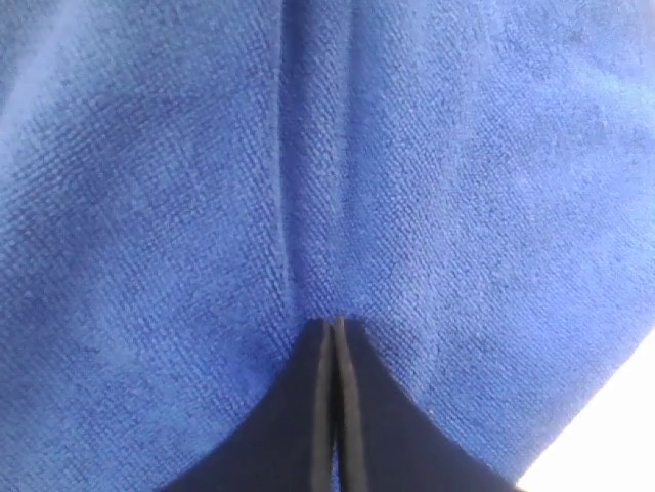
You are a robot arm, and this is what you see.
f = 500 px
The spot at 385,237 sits 12 cm from the camera.
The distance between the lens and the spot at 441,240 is 12 cm.
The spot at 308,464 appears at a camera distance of 6 cm.
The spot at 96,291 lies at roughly 10 cm from the camera.
